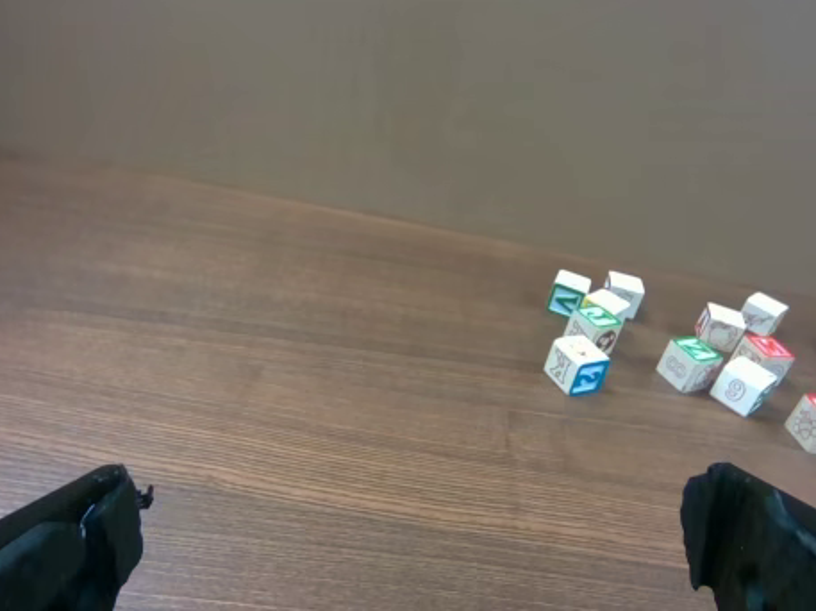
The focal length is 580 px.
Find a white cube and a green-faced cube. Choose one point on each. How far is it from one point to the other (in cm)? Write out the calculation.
White cube: at (747, 381), depth: about 42.5 cm
Green-faced cube: at (691, 359), depth: about 43.6 cm
Gap across the image: about 3.9 cm
Depth gap = 43.6 - 42.5 = 1.1 cm
Straight-line distance = sqrt(gap across the image^2 + depth gap^2) = sqrt(3.9^2 + 1.1^2) = 4.1 cm
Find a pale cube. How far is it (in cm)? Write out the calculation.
Position in the image: (575, 368)
Opposite edges: (553, 342), (599, 388)
Span in pixels = sqrt((599 - 553)^2 + (388 - 342)^2) = 65 px
Actual span: about 4.7 cm
Distance = focal length * actual span / span in pixels = 580 * 4.7 / 65 = 41.9 cm
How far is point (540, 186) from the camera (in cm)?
60.5
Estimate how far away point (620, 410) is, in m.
0.410
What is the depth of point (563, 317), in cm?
51.0
